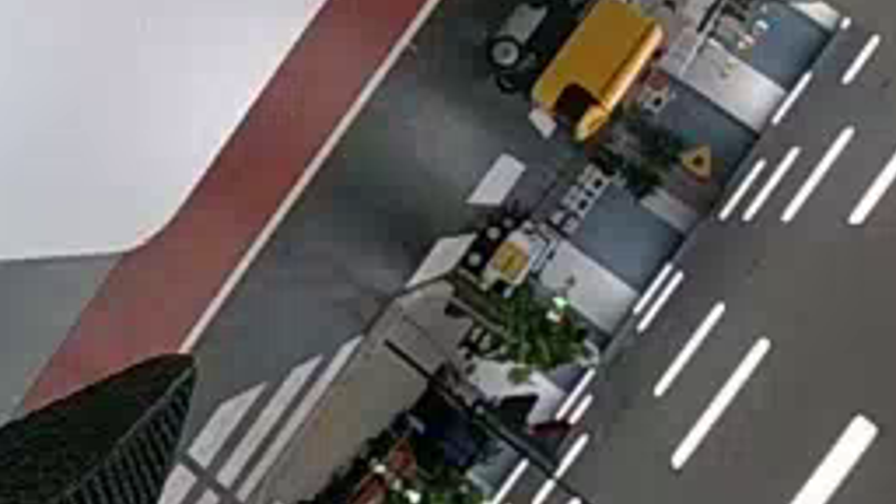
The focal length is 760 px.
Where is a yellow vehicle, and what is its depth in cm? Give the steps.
Pixel: (603, 61)
Opposite edges: (560, 118), (636, 9)
Span in the image = sqrt((636 - 560)**2 + (118 - 9)**2) = 133 px
Physical span ~ 71.5 cm
Depth = focal length * physical span / span in the image = 760 * 71.5 / 133 = 408.6 cm
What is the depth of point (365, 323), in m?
6.22
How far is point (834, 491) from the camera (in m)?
3.64
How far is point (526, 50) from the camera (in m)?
4.14
